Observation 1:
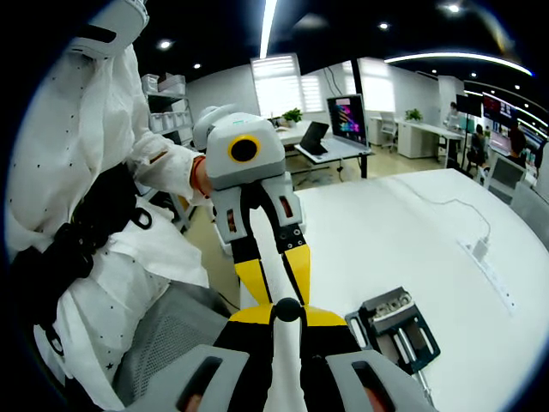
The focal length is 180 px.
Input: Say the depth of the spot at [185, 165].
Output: 0.8 ft
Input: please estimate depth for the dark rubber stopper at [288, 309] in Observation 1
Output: 0.4 ft
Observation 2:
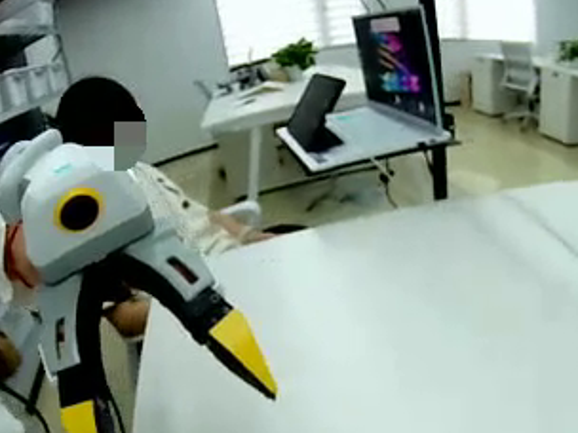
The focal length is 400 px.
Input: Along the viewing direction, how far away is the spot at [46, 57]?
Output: 8.2 ft
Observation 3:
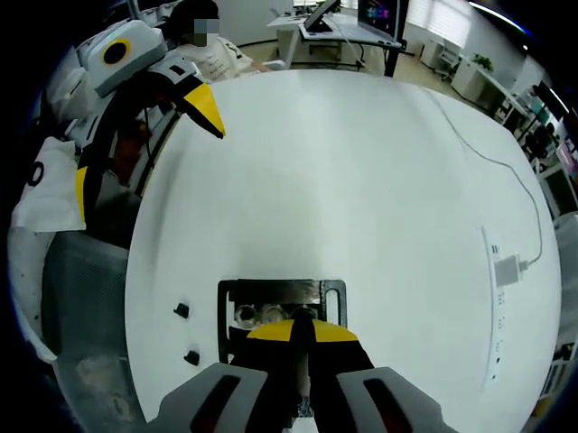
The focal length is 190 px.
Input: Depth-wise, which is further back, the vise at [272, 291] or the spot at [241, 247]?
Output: the spot at [241, 247]
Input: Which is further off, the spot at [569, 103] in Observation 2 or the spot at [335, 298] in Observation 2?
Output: the spot at [569, 103] in Observation 2
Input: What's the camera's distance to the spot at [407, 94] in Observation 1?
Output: 10.4 ft
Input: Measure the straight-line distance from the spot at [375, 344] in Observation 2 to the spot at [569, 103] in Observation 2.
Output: 11.0 ft
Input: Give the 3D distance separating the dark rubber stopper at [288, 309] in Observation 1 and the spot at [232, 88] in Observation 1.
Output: 14.9 ft
